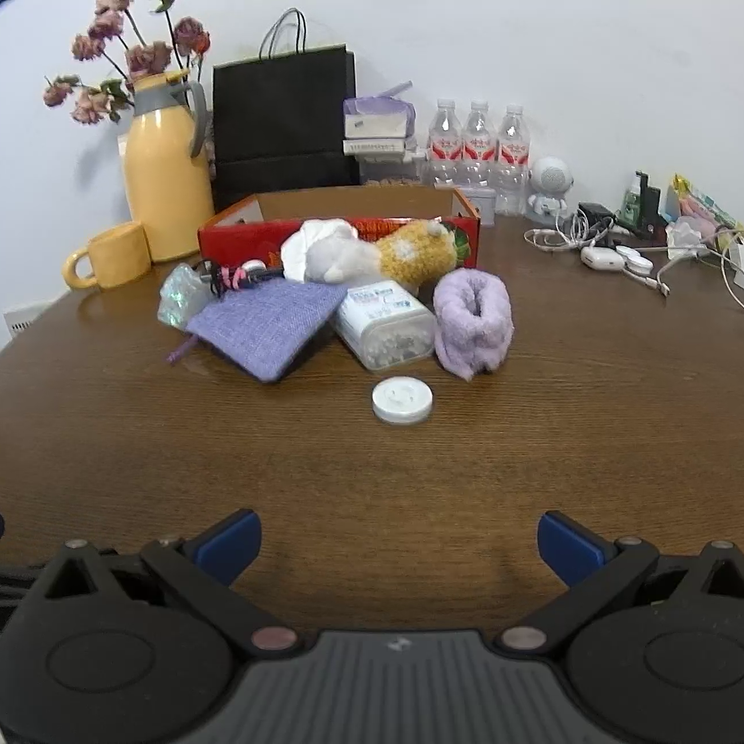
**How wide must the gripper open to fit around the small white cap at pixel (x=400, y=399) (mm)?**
approx. 39 mm

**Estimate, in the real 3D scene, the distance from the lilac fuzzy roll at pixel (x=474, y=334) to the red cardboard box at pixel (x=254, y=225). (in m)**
approx. 0.307 m

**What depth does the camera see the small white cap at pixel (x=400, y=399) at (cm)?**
approx. 28.3 cm

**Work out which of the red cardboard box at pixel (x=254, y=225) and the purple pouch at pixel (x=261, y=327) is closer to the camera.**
the purple pouch

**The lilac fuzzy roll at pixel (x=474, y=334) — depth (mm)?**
approx. 286 mm

